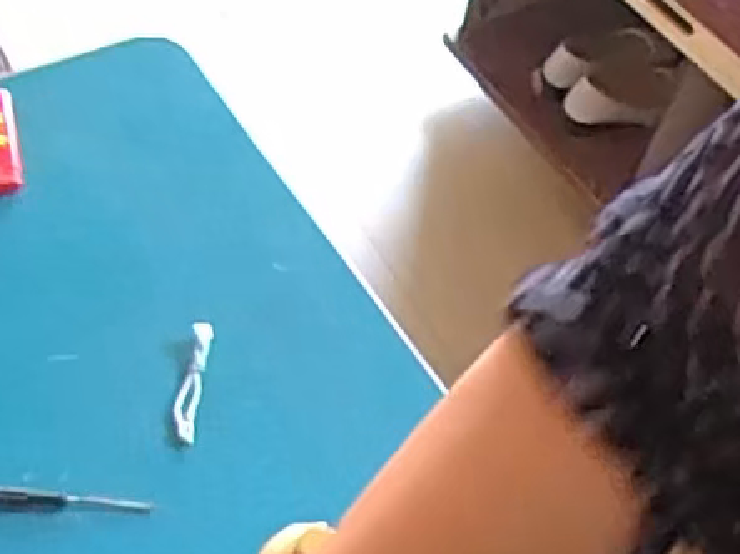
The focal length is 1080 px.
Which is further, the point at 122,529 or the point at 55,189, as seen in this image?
the point at 55,189

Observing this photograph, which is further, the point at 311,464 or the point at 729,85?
the point at 729,85

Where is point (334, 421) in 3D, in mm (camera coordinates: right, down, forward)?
(-20, 82, 612)

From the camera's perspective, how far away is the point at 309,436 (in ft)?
1.99

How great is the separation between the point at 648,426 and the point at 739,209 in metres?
0.08

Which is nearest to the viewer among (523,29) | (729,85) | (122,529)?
(122,529)

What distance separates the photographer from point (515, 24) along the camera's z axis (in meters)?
1.67

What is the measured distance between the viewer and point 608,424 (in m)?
0.33

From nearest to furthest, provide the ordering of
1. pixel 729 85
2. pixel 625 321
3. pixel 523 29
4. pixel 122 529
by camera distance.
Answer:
pixel 625 321 → pixel 122 529 → pixel 729 85 → pixel 523 29

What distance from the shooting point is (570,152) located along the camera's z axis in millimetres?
1507

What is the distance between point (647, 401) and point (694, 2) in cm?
100.1

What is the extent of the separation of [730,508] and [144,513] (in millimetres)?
336

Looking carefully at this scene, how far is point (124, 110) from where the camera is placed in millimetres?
720

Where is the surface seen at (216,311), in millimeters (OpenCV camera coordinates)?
(-92, 20, 641)

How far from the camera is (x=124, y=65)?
74.0cm

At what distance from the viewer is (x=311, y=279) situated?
669 millimetres

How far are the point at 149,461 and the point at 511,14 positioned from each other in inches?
48.33

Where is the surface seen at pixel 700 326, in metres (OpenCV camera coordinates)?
(0.093, 0.014, 0.301)

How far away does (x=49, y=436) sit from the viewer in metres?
0.58

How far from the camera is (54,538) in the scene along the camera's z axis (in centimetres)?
55.4

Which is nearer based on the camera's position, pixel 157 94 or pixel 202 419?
pixel 202 419

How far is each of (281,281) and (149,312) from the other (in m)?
0.08

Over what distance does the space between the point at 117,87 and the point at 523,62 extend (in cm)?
111.8
